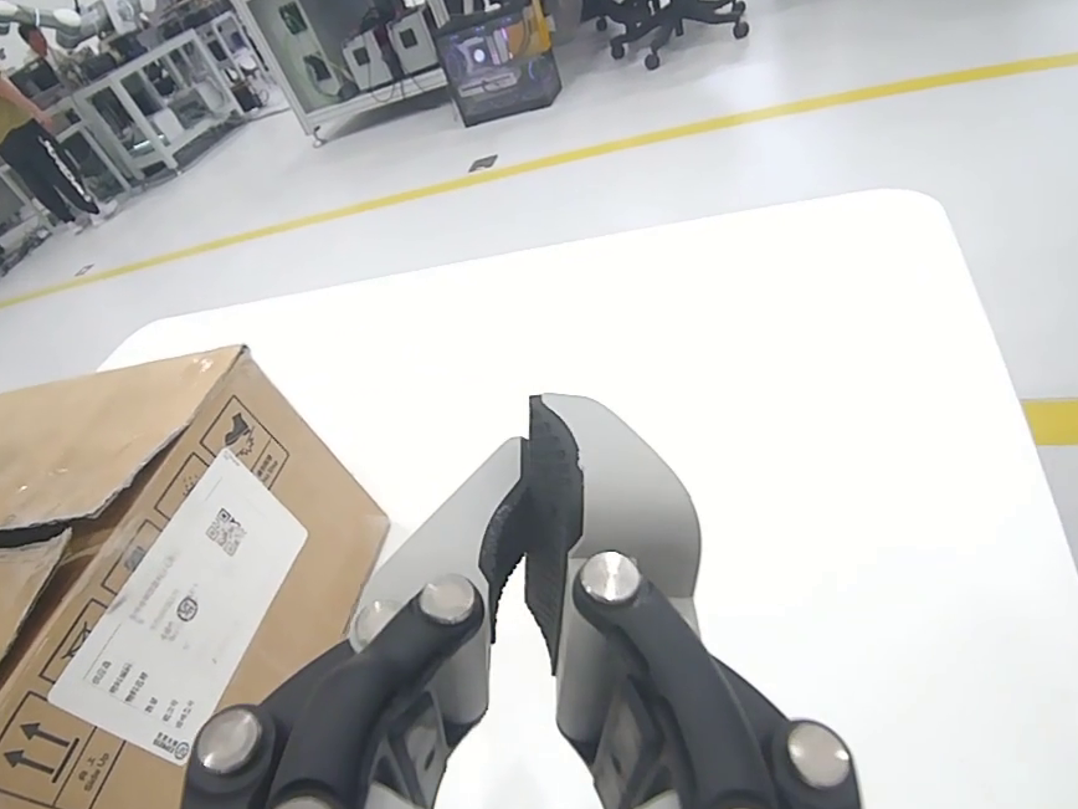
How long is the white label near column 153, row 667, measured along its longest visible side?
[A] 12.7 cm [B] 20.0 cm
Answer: [A] 12.7 cm
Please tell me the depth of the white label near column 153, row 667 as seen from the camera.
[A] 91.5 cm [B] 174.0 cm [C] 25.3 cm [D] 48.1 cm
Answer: [C] 25.3 cm
